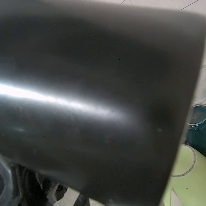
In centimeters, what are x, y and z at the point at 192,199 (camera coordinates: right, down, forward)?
(14.1, 14.2, 24.2)

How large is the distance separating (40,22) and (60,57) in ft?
0.056

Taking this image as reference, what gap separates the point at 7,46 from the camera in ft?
0.199

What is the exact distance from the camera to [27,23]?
0.062 meters

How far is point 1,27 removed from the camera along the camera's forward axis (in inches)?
2.49

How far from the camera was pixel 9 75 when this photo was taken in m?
0.059

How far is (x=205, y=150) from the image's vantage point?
0.273 meters

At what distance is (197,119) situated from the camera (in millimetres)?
273

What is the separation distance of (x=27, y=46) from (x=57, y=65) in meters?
0.014

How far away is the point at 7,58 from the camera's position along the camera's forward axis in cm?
6.0

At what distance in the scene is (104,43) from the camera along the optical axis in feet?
0.174

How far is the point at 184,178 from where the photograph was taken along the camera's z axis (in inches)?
9.14

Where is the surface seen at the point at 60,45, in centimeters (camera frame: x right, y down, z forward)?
(-1.4, -1.8, 5.6)

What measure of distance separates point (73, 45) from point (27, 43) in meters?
0.017

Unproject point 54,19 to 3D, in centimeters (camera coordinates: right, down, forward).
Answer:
(-1.7, -2.8, 6.0)
